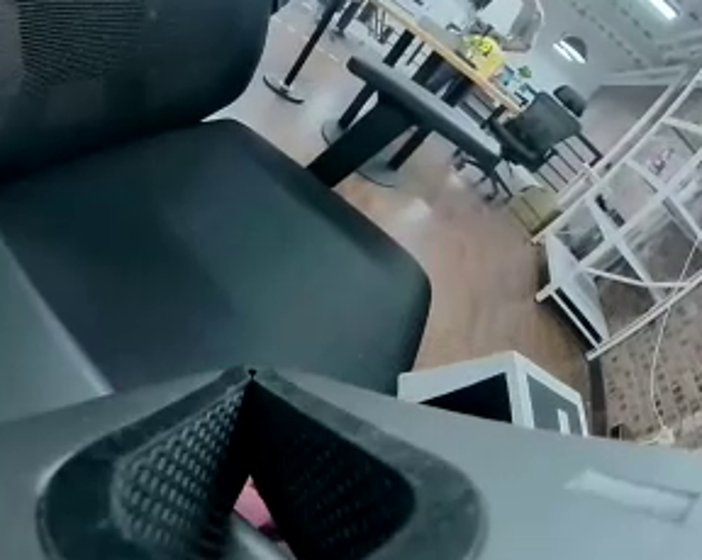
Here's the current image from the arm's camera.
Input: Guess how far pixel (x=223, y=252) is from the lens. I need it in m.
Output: ~0.384 m.
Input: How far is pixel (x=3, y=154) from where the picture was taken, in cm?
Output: ~21.7 cm.
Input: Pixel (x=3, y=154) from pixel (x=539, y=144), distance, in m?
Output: ~3.251 m.
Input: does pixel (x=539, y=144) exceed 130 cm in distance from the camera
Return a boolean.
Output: True
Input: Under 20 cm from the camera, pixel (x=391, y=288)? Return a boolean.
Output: False
